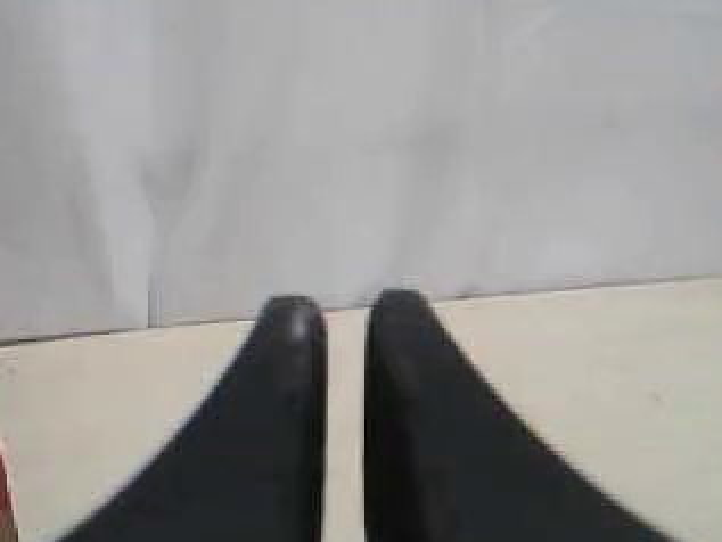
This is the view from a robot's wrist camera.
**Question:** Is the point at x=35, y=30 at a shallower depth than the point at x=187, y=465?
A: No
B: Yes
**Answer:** A

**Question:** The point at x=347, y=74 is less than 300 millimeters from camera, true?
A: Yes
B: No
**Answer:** B

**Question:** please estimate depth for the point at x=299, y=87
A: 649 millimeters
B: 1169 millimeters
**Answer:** A

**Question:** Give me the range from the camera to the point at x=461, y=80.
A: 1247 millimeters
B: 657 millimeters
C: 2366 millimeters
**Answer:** B

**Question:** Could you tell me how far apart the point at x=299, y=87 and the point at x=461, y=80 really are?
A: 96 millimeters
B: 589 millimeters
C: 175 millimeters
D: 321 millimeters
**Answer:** A

